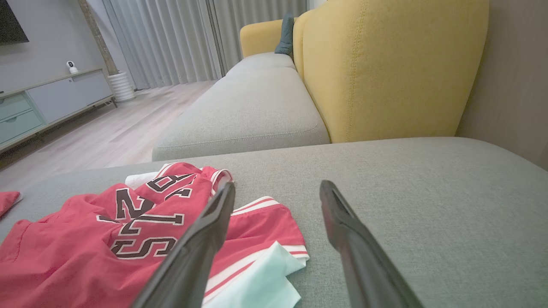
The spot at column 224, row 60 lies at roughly 3404 millimetres from the camera.
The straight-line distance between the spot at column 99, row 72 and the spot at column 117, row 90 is 356 millimetres.
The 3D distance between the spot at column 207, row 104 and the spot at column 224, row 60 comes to 3038 millimetres.
